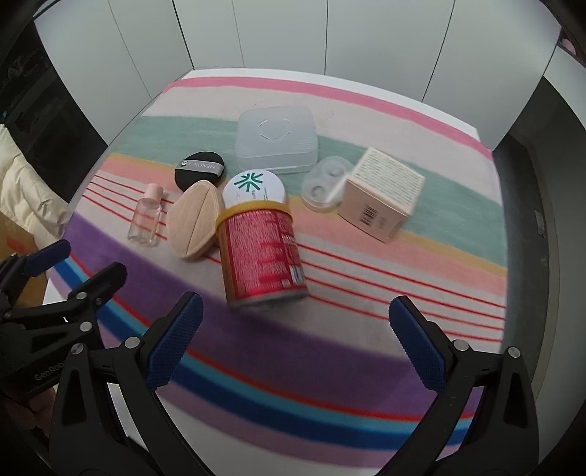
(1) Looking at the picture, what's the actual width of the red can, in inches? Just the number.
Solution: 1.9
(2) For the cream box and the bench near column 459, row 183, whose distance to the camera is larger?
Solution: bench
(3) distance camera the red can
Use inches. Just the number.
Solution: 5.2
